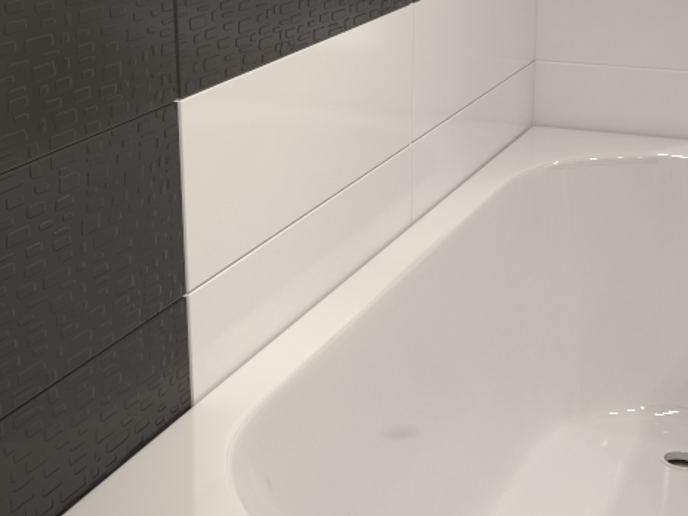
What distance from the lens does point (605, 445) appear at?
3137 millimetres

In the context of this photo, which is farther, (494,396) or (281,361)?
(494,396)

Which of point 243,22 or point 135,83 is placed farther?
point 243,22

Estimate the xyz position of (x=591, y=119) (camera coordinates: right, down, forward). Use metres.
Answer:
(0.63, -0.36, 3.38)

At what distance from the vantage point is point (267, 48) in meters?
1.97

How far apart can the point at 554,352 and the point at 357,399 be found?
42.5 inches

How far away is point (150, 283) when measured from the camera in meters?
1.74

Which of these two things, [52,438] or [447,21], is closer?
[52,438]

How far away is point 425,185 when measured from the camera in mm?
2721

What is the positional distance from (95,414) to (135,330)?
13 centimetres

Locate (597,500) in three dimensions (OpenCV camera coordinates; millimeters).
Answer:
(547, 525, 2896)

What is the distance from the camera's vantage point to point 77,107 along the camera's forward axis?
153 cm

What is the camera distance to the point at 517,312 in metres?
3.04

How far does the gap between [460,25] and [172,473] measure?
4.67 feet

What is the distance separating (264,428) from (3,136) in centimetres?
68

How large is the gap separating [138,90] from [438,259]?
104cm

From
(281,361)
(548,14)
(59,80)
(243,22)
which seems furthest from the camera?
(548,14)

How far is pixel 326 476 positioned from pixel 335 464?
0.04 metres

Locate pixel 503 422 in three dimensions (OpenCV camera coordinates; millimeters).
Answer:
(356, 366, 2970)

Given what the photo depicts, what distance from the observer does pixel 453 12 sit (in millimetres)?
2745

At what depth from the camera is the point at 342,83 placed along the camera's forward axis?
2253mm

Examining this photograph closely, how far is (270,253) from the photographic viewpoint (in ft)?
6.81

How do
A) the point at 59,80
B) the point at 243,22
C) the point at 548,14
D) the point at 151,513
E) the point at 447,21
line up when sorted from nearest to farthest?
the point at 59,80 < the point at 151,513 < the point at 243,22 < the point at 447,21 < the point at 548,14
